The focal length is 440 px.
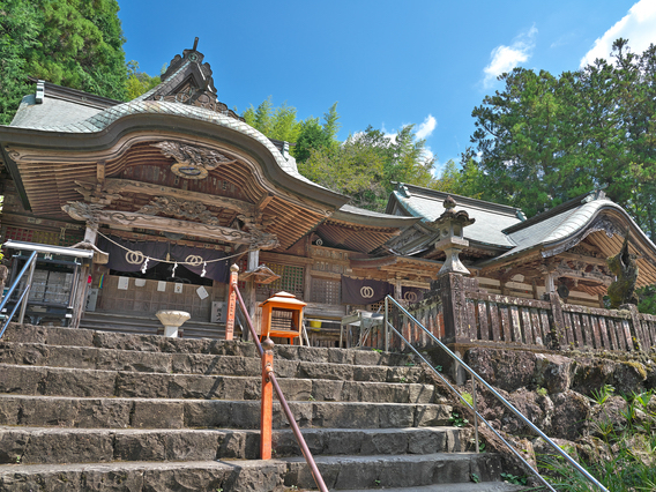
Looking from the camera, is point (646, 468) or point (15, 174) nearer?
point (646, 468)

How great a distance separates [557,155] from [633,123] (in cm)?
459

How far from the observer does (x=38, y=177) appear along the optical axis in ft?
27.8

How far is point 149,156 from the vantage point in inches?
361

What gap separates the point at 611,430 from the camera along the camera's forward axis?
18.2 ft

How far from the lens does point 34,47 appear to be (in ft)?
62.1

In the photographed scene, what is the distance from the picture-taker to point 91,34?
21.4 meters

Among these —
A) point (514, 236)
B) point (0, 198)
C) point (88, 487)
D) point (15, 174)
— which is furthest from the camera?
point (514, 236)

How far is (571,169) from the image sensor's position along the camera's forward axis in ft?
70.8

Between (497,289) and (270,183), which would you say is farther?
(497,289)

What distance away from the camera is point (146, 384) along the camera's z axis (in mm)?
4298

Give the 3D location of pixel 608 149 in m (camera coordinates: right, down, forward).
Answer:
(13.89, -4.78, 21.81)

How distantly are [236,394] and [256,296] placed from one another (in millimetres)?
6593

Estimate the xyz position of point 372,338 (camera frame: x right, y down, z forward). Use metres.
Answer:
(0.90, 1.87, 8.94)

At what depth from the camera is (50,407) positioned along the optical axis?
3.69 meters

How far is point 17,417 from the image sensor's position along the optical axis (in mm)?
3626

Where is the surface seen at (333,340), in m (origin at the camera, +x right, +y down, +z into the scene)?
(0.14, 2.56, 12.08)

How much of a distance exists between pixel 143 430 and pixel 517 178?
85.2 feet

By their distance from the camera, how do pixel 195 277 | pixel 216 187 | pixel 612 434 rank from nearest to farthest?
pixel 612 434
pixel 216 187
pixel 195 277

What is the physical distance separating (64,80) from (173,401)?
2016 cm

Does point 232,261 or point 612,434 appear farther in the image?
point 232,261

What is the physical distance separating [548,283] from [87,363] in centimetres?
1098

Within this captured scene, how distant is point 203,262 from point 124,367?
531 centimetres
